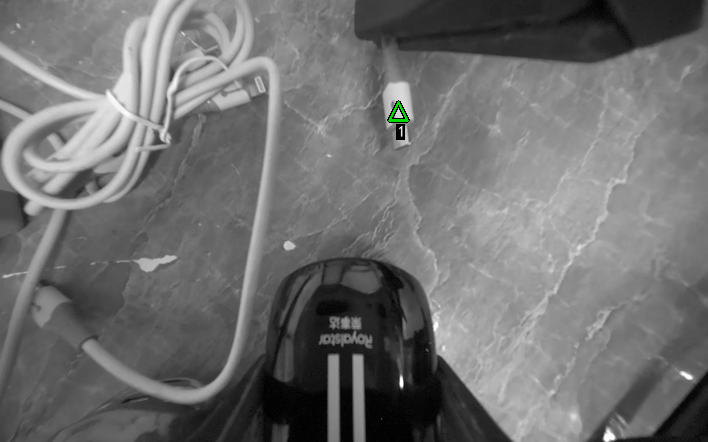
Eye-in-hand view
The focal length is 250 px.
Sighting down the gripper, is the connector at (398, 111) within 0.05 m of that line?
no

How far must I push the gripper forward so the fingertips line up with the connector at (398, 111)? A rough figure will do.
0.04 m

